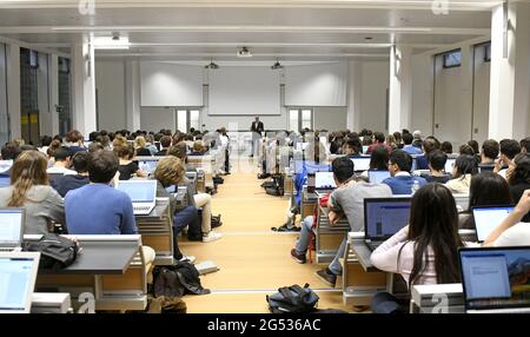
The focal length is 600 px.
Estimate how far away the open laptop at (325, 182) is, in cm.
637.9
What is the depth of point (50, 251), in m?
3.13
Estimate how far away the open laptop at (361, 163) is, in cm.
772.9
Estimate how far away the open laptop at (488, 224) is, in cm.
347.1
